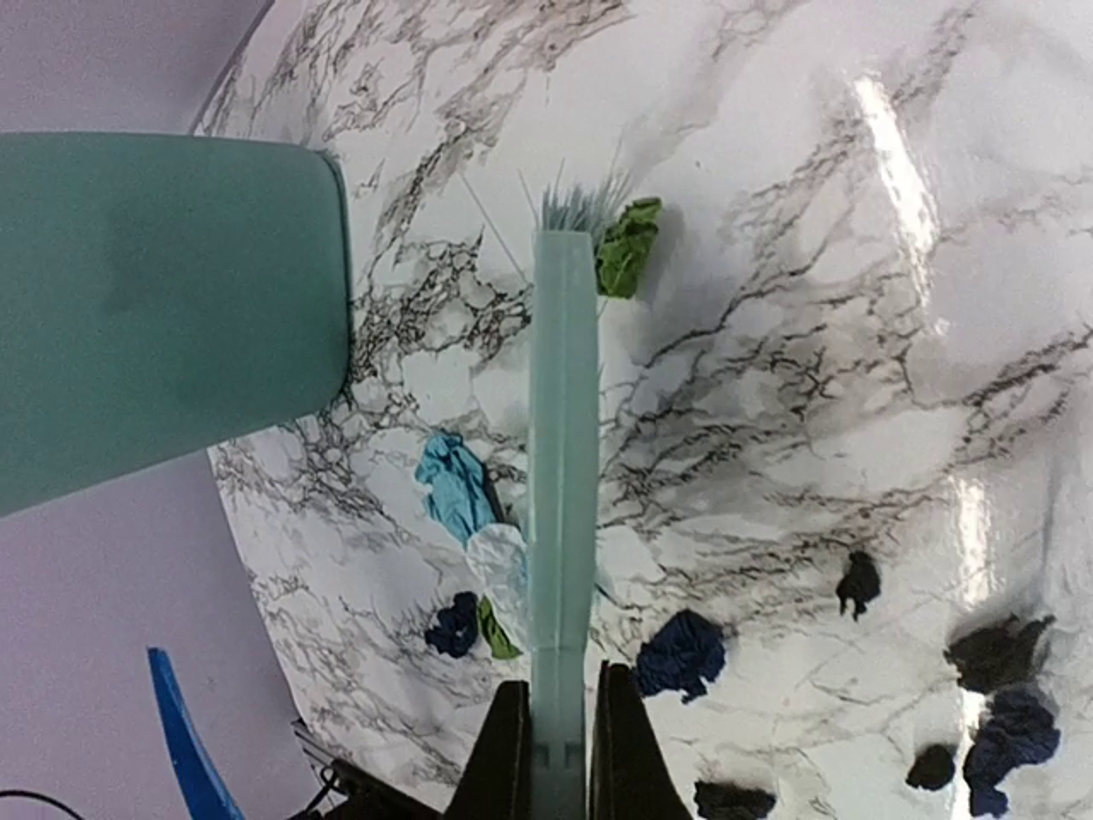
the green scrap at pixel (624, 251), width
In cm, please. about 1.8 centimetres
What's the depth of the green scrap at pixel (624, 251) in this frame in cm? about 20.4 centimetres
